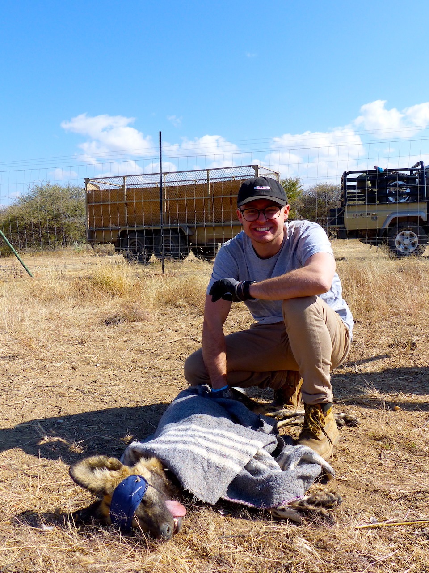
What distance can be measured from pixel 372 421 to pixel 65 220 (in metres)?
17.1

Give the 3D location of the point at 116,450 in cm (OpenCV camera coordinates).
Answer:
(-51, 85, 232)

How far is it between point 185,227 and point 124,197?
1.64m

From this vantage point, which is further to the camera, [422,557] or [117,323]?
[117,323]

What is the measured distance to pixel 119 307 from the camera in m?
5.55

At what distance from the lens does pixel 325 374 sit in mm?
2205

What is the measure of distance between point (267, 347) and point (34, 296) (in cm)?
476

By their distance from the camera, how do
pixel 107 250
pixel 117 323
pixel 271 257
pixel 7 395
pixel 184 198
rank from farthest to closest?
pixel 107 250 → pixel 184 198 → pixel 117 323 → pixel 7 395 → pixel 271 257

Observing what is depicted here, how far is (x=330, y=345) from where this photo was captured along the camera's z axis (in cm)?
225

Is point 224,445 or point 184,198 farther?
point 184,198

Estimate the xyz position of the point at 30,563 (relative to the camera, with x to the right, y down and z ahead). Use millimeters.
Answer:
(-610, 914, 1485)

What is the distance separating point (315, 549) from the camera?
4.90ft

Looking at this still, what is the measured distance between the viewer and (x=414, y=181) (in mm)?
9586

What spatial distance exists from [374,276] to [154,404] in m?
3.80

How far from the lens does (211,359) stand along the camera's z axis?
249 cm

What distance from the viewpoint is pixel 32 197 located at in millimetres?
20359

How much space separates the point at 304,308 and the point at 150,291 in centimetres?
393

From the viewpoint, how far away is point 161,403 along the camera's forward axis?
2.93 m

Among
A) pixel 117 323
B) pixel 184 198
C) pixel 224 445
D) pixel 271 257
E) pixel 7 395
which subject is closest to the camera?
pixel 224 445

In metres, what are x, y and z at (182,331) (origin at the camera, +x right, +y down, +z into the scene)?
(-0.33, 0.47, 4.61)

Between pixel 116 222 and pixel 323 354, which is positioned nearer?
pixel 323 354

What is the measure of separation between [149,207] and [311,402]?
916 centimetres

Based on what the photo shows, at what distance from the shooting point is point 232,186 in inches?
401
